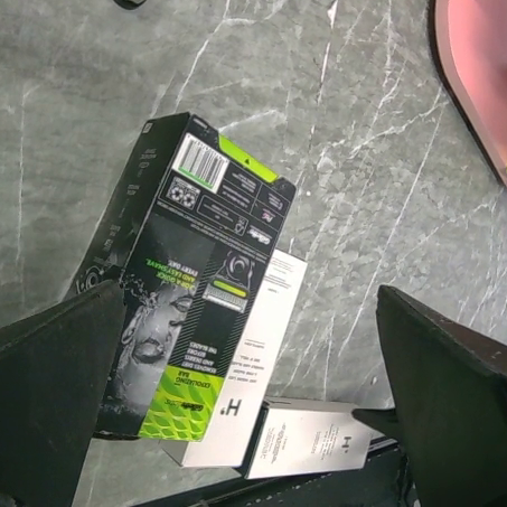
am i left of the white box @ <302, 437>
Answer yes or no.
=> yes
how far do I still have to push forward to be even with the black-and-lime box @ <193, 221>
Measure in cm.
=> 8.8cm
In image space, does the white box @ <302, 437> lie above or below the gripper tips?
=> below
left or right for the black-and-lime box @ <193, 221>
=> left
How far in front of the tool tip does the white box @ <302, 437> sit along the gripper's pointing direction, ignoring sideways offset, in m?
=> 0.028m
